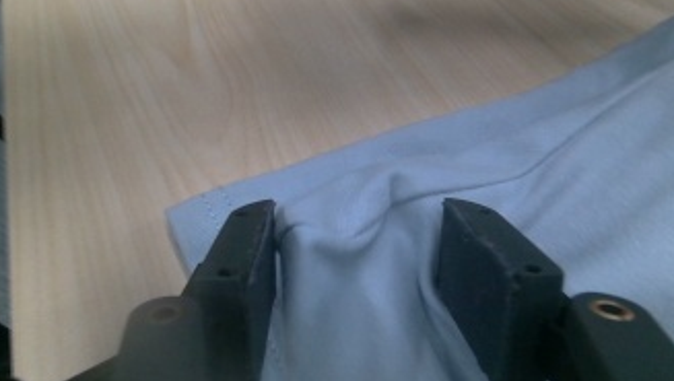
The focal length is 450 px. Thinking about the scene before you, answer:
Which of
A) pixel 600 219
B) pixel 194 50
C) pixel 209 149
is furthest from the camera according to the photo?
pixel 194 50

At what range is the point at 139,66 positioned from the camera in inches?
6.91

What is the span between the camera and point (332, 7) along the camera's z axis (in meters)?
0.19

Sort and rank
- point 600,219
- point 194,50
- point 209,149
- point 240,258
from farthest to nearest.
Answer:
point 194,50
point 209,149
point 600,219
point 240,258

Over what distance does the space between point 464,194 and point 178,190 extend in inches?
3.44

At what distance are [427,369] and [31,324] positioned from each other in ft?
0.36

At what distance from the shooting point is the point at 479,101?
0.15m

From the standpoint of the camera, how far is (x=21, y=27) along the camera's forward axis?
0.645ft

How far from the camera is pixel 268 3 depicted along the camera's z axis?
0.19 metres

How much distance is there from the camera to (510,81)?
0.16 m

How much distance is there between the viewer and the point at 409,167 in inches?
4.74

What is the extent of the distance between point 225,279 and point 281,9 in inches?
5.81

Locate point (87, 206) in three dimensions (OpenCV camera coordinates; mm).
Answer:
(-81, 5, 141)

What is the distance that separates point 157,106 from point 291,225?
89mm

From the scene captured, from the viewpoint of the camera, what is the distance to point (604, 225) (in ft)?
0.33

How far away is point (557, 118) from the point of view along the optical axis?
0.14 m

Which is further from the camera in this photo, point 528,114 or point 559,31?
point 559,31

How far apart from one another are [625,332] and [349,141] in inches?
3.92

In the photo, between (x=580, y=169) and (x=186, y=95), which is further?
(x=186, y=95)

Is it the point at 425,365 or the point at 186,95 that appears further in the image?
the point at 186,95

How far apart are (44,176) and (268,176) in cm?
7.9

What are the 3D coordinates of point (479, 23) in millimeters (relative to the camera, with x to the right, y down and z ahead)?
(54, -63, 175)

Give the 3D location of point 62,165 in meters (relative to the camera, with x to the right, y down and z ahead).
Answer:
(-0.095, -0.009, 0.151)
